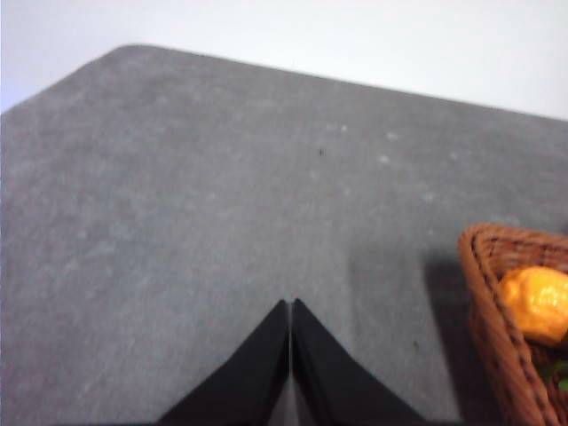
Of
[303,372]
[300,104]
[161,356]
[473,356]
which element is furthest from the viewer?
[300,104]

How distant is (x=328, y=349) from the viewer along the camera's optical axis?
95 mm

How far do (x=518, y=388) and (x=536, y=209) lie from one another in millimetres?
324

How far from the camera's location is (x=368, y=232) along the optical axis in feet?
1.217

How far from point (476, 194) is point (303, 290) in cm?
26.5

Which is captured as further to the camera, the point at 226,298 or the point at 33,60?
the point at 33,60

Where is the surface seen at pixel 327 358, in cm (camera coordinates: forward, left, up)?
(9.0, -0.7, -3.2)

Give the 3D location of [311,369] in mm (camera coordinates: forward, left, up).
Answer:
(85, -3, -33)

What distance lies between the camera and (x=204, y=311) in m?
0.270

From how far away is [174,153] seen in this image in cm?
42.4

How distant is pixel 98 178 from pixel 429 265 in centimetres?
30.4

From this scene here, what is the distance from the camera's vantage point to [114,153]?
1.335ft

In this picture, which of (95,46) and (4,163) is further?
(95,46)

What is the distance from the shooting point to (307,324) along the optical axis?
0.109m

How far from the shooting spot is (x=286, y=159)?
455mm

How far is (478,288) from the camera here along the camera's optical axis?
236 mm

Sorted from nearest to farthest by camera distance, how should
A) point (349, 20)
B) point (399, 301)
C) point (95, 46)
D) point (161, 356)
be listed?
point (161, 356), point (399, 301), point (349, 20), point (95, 46)

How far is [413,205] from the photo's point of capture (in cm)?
41.9

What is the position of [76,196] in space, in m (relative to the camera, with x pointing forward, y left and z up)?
(0.344, 0.185, 0.014)

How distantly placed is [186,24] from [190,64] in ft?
0.282

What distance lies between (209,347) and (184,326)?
2.3 cm

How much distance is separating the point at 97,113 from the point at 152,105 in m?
0.066

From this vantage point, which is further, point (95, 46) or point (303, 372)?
point (95, 46)
